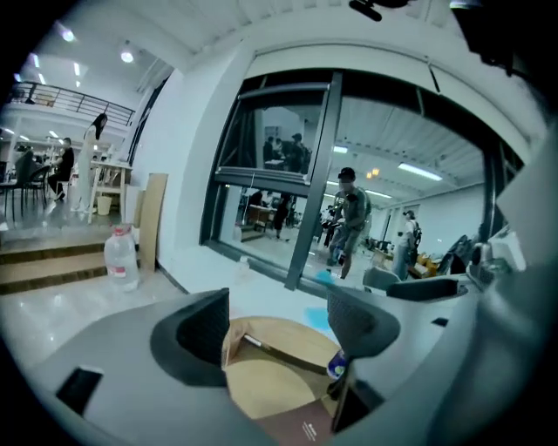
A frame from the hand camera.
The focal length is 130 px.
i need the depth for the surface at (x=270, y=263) approximately 104.6 cm
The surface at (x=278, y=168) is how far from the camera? approximately 87.3 cm
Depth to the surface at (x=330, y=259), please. approximately 141.2 cm
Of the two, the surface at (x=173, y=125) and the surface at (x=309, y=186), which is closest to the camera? the surface at (x=309, y=186)
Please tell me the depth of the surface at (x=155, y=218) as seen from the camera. approximately 100.8 cm
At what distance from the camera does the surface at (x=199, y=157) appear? approximately 88.6 cm
